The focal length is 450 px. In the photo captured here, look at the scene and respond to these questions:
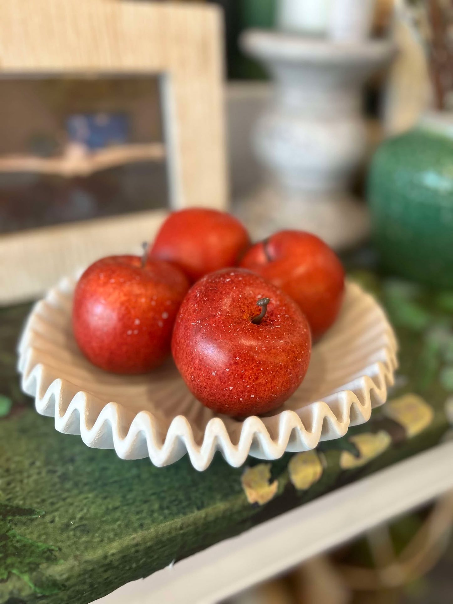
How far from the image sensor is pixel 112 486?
1.05 feet

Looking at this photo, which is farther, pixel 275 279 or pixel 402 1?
pixel 402 1

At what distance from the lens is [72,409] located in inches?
10.9

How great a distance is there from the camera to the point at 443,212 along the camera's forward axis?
1.76 ft

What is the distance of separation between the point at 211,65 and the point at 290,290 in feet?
1.20

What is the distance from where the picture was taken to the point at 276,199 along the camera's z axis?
711 mm

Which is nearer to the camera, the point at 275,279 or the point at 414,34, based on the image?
the point at 275,279

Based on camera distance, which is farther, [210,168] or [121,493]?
[210,168]

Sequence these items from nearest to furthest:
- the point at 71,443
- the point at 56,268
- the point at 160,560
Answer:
1. the point at 160,560
2. the point at 71,443
3. the point at 56,268

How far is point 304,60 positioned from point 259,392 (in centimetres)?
48

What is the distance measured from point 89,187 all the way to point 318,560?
2.12ft

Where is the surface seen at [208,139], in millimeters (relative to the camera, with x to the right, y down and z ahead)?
(-24, -214, 599)

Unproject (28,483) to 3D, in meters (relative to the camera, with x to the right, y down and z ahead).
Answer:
(-0.14, 0.13, 0.32)

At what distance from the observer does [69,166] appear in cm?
54

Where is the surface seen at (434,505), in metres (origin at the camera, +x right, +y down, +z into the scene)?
(0.36, 0.35, 0.78)

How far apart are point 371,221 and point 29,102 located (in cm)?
45

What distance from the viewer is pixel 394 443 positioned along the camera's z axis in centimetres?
38

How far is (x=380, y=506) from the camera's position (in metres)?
0.41

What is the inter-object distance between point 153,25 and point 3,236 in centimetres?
30

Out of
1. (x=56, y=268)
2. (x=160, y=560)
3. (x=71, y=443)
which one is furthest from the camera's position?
(x=56, y=268)

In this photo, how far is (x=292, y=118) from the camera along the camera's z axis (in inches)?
25.5

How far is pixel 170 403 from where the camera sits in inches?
13.9

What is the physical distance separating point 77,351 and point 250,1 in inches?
25.2
